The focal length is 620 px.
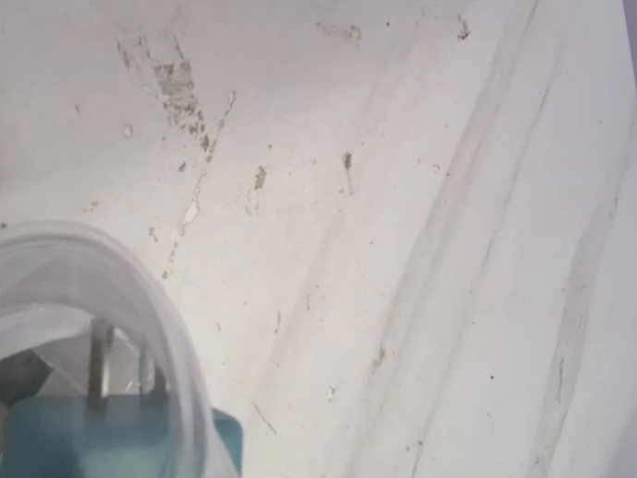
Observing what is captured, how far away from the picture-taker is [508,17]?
1.018 feet

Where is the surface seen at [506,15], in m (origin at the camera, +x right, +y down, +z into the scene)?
(0.078, -0.092, 0.310)

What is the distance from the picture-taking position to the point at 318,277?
20.1cm

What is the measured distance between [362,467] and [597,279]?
224 mm

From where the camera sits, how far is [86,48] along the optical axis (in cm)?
13.8

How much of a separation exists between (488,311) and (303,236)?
121mm

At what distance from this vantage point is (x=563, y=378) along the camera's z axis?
0.348 metres

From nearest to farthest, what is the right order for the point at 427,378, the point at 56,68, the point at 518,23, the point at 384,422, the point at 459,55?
the point at 56,68
the point at 384,422
the point at 427,378
the point at 459,55
the point at 518,23

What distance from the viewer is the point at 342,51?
214 millimetres

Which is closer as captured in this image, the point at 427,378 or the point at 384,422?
the point at 384,422

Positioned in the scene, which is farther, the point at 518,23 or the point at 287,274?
the point at 518,23

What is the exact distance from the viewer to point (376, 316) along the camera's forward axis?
22.4 cm

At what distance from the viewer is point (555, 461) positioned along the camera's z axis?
0.338 meters

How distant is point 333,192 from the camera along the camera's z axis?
0.683 feet

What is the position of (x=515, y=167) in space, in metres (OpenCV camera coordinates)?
(0.083, -0.029, 0.312)

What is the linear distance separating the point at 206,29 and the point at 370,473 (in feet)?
0.477

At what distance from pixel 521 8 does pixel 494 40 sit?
0.033 metres

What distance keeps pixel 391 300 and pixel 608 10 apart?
0.871ft

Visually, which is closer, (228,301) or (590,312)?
(228,301)

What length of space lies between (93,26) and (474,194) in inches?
7.18

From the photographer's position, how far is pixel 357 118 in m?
0.220

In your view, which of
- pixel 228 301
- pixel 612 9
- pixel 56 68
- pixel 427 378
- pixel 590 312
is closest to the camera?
pixel 56 68

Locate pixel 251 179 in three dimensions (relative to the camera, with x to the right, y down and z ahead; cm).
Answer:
(-2.0, -1.6, 17.9)
